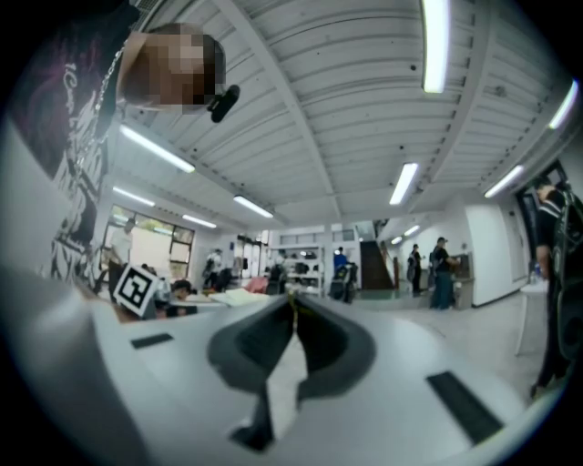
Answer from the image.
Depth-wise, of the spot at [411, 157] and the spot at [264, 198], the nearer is the spot at [411, 157].
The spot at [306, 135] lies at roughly 144 cm from the camera.
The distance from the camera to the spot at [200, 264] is 554 cm.
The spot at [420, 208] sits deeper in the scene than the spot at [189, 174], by 77 cm.
